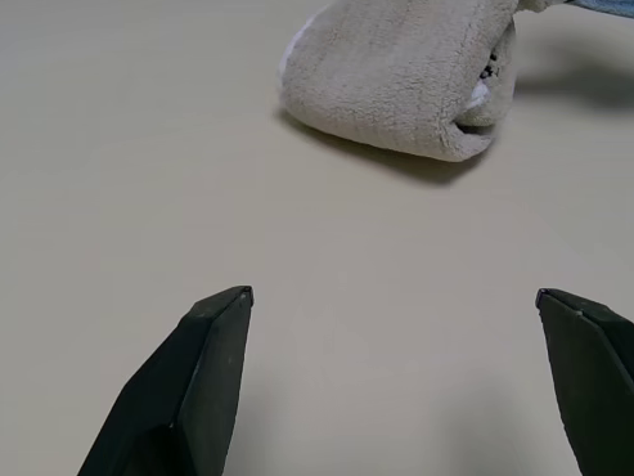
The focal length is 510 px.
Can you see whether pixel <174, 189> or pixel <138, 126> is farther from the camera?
pixel <138, 126>
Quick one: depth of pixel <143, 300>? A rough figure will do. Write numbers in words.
eight inches
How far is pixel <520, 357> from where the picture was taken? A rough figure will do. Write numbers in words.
seven inches
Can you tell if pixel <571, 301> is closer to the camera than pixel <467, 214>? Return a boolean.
true
